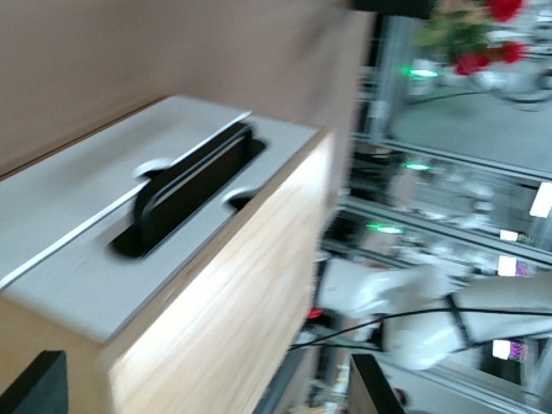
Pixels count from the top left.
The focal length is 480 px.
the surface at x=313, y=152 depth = 46 cm
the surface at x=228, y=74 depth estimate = 70 cm
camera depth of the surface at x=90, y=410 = 26 cm
